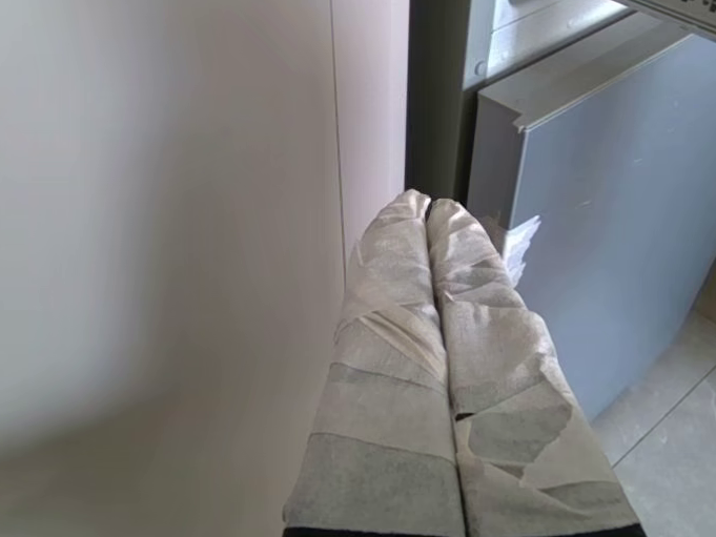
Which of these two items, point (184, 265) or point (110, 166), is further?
point (184, 265)

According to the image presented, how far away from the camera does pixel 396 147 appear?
547mm

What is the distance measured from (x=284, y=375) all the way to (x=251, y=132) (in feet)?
0.868

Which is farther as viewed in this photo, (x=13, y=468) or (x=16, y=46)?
(x=13, y=468)

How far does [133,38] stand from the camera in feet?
1.139

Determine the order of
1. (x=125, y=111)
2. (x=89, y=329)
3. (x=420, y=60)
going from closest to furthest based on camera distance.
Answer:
(x=125, y=111), (x=89, y=329), (x=420, y=60)

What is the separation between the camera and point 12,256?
373 millimetres

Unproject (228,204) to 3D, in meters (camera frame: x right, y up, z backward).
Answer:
(-0.086, 0.043, -0.459)

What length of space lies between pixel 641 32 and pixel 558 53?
0.299ft

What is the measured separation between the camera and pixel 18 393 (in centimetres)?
43.2

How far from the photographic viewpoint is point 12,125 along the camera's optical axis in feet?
1.088

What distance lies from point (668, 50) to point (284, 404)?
0.460 meters

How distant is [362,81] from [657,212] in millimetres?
466

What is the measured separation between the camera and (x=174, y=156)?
407 millimetres

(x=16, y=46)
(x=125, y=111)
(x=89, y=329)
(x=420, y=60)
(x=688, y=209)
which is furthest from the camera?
(x=688, y=209)

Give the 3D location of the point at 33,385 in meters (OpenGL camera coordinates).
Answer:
(-0.204, -0.073, -0.436)

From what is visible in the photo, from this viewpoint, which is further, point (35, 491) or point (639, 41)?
point (639, 41)

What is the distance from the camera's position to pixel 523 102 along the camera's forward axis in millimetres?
511

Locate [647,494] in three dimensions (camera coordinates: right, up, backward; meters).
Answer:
(0.482, -0.377, -1.149)

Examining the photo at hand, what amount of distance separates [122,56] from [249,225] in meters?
0.161

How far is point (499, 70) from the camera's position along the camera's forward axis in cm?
54.0

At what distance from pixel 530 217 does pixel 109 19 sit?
362mm

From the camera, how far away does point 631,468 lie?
1175mm
